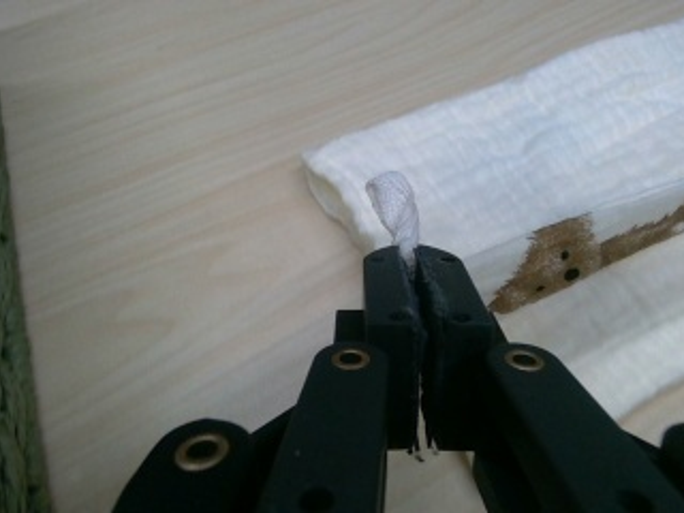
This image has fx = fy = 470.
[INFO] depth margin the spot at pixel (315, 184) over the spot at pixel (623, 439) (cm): 14.5
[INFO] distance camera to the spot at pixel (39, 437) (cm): 14.9
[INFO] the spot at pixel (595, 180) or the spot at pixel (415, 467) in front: spot at pixel (415, 467)
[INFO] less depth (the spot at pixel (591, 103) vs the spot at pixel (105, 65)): spot at pixel (591, 103)
